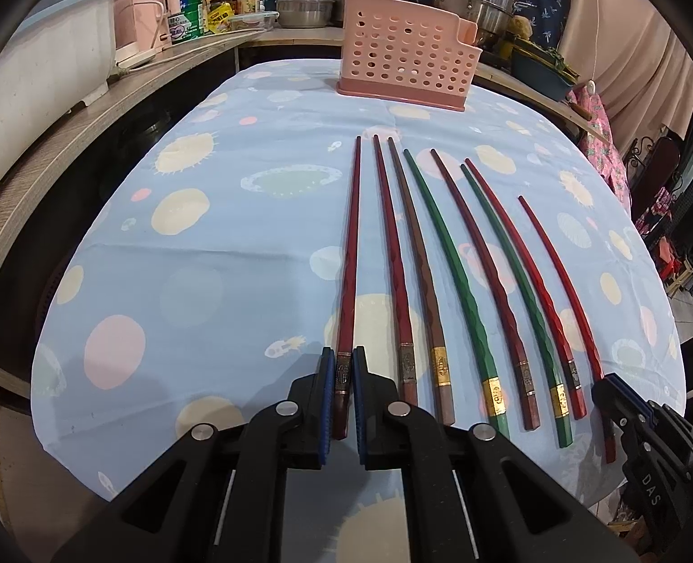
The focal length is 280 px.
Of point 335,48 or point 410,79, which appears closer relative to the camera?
point 410,79

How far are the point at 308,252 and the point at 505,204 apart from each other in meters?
0.174

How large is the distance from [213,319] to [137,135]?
490 millimetres

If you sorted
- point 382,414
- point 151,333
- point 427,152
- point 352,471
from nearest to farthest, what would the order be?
1. point 382,414
2. point 352,471
3. point 151,333
4. point 427,152

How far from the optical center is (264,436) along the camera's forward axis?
0.203 ft

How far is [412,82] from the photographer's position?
0.947ft

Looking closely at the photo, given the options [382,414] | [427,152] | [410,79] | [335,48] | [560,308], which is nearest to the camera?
[382,414]

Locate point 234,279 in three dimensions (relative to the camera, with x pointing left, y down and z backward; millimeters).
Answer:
(62, -1, -146)

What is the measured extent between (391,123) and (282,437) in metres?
0.296

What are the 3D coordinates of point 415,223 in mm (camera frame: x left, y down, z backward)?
(-46, -39, -178)

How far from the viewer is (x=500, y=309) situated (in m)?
0.150

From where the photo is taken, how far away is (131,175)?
19.6 cm

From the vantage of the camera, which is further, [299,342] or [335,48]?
[335,48]

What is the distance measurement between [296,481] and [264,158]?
0.740 ft

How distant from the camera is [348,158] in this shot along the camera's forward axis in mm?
215

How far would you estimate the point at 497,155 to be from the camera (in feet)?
0.831

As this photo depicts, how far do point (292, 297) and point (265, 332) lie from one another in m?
0.024

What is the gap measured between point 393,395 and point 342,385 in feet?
0.123

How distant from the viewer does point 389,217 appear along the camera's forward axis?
0.589 ft

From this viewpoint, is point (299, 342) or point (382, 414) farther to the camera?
point (299, 342)

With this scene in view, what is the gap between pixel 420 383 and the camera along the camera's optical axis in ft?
0.408

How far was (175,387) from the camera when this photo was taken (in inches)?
4.34

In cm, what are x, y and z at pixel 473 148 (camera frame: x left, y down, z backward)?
(-13.9, -14.5, -25.3)
